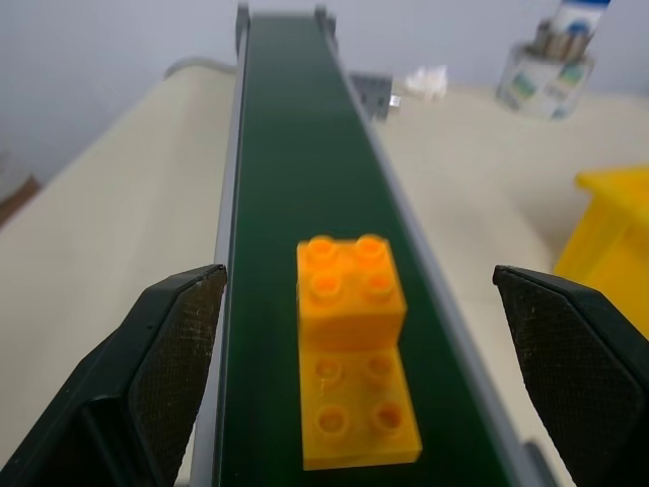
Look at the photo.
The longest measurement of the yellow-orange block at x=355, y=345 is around 2.5 inches.
